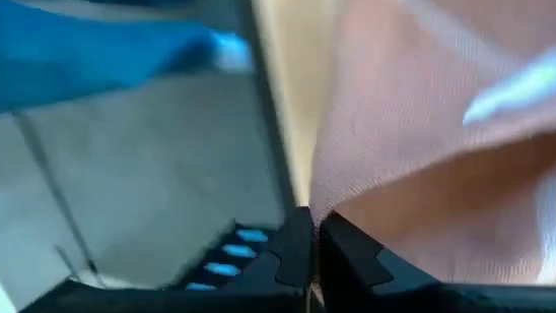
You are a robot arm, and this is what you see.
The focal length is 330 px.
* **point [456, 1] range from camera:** 186 millimetres
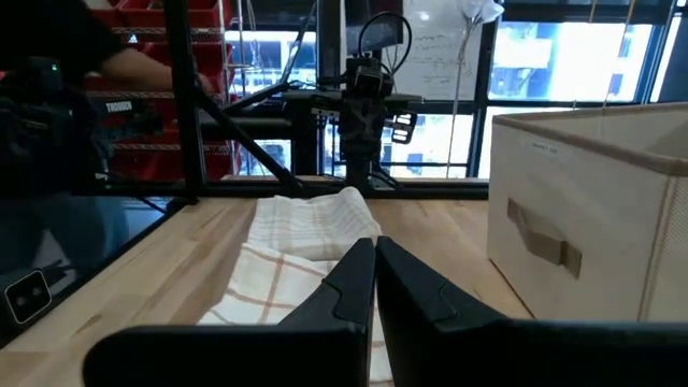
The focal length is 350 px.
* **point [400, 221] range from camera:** 635 millimetres
